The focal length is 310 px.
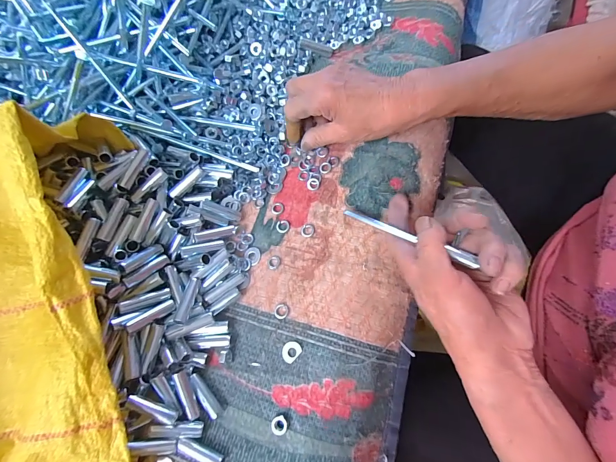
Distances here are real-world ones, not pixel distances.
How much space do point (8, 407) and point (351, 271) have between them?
0.300 metres

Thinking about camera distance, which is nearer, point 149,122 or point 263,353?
point 263,353

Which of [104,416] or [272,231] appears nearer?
[104,416]

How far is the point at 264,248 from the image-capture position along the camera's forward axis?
32.1 centimetres

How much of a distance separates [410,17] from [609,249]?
324 mm

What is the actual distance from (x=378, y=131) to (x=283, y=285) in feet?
0.574

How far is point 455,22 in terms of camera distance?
0.373m

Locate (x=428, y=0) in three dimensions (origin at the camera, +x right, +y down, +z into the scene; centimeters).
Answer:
(14.9, -28.4, 37.9)

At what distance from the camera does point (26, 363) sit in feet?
0.780

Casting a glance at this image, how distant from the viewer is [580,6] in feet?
1.951

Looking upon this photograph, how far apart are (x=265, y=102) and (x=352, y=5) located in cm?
17.2

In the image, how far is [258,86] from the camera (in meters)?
0.367

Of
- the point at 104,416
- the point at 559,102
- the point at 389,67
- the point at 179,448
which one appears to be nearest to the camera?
the point at 104,416

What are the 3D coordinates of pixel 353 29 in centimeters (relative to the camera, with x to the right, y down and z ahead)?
(5.6, -24.9, 38.2)

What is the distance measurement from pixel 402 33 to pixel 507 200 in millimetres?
275

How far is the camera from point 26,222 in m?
0.215

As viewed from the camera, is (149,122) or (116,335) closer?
(116,335)

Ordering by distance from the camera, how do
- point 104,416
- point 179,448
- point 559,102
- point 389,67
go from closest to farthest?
1. point 104,416
2. point 179,448
3. point 559,102
4. point 389,67

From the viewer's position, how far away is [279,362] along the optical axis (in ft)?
0.907

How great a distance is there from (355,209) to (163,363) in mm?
230

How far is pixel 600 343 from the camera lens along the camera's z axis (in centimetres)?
23.5

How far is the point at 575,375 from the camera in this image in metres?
0.262

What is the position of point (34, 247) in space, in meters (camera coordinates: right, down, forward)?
(-0.188, 0.011, 0.212)
